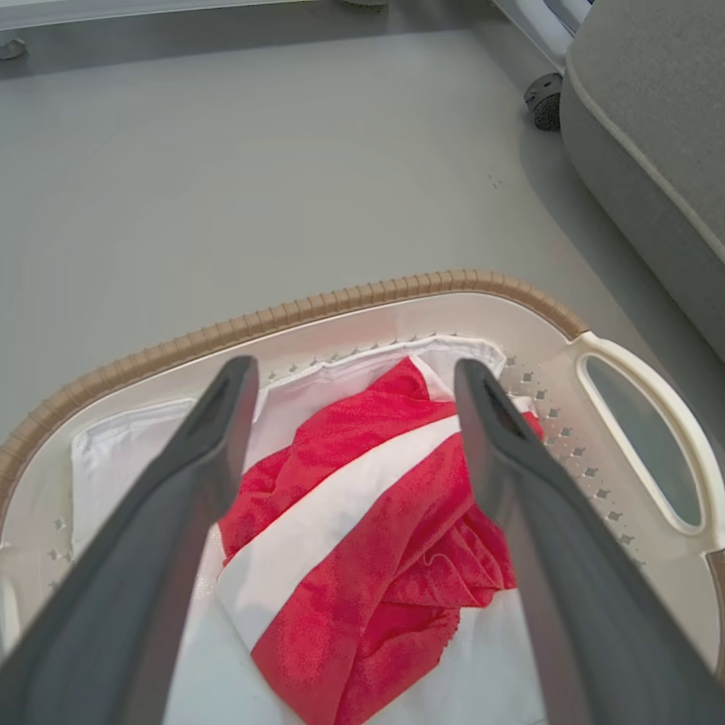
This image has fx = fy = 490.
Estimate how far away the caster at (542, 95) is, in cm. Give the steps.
Real size ~ 5.7 cm
Edge pixels: (540, 129), (544, 76)
Size in the image = sqrt((544 - 540)**2 + (129 - 76)**2) = 53 px
Distance = focal length * real size / size in the image = 490 * 5.7 / 53 = 52.7 cm
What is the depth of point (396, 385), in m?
0.286
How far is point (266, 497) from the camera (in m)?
0.249
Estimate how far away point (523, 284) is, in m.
0.259
